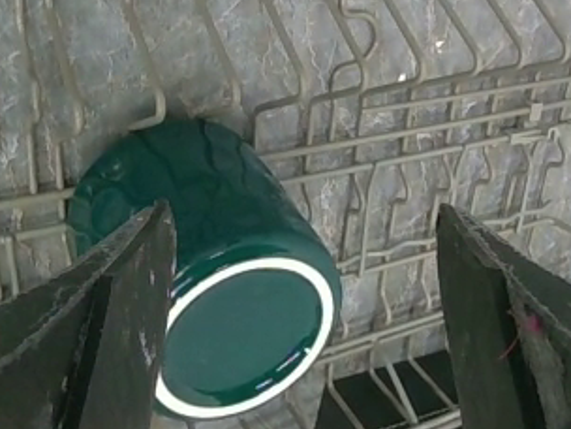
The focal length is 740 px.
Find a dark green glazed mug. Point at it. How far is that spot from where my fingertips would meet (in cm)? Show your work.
Where the fingertips would meet: at (304, 225), depth ≈ 14.9 cm
Dark green glazed mug: at (256, 290), depth ≈ 24.7 cm
Forward = object depth − fingertip depth = 24.7 − 14.9 = 9.8 cm
Right of the fingertips ≈ -1.8 cm
Down from the fingertips ≈ 3.6 cm
Straight-line distance = √(forward² + right² + down²) = √(9.8² + (-1.8)² + 3.6²) = 10.6 cm
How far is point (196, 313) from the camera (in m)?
0.239
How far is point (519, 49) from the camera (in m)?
0.399
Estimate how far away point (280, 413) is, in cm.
43.3
